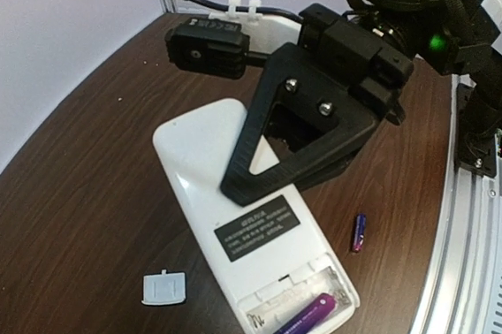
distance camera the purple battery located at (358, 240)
about 30.3 cm
